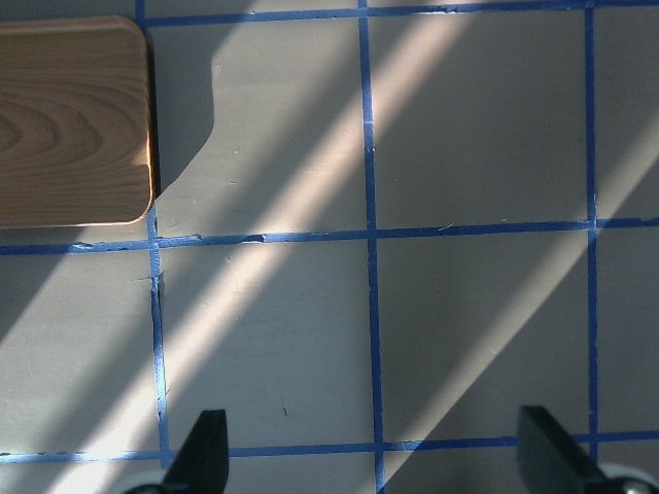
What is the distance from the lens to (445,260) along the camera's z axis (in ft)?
1.726

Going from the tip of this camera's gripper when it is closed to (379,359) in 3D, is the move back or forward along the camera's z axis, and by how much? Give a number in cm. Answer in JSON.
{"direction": "forward", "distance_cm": 37.2}

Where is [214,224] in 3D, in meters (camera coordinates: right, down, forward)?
(-0.132, -0.023, 0.527)

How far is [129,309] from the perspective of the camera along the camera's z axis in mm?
532

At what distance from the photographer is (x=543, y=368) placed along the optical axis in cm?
53.1

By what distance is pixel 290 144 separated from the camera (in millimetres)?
522

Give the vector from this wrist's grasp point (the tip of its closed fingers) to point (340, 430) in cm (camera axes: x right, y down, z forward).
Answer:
(-0.5, 15.0, 37.6)

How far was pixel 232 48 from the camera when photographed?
0.518m

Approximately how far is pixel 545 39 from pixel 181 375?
0.544 metres

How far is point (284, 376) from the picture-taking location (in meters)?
0.534

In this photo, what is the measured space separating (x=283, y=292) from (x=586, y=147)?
1.207 feet

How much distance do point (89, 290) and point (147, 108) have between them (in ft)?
0.697

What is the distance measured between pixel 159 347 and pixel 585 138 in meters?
0.524

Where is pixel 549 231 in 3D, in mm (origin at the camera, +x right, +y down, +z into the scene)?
(237, -16, 523)

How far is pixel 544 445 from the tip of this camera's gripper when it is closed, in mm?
56

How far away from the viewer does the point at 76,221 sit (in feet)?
1.714

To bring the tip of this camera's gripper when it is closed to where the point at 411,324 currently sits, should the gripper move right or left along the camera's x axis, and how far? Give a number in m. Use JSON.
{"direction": "right", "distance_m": 0.074}

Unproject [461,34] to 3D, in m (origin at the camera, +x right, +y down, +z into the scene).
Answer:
(0.138, -0.229, 0.515)

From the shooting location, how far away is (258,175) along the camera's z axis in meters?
0.524

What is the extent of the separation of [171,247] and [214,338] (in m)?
0.112

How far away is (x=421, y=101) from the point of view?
518 millimetres

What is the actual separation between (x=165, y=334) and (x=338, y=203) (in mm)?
243
